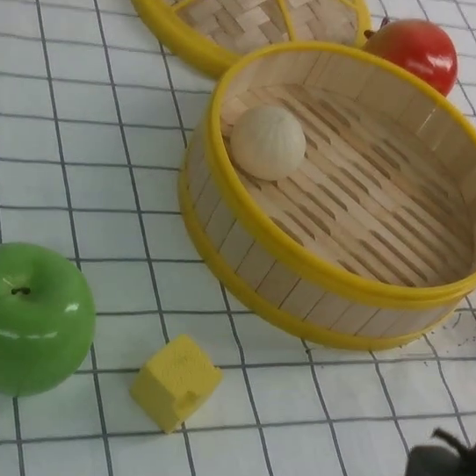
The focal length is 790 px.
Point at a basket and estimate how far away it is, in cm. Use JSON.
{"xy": [353, 247], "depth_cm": 54.3}
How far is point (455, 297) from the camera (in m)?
0.500
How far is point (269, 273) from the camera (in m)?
0.499
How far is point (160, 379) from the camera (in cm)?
43.7
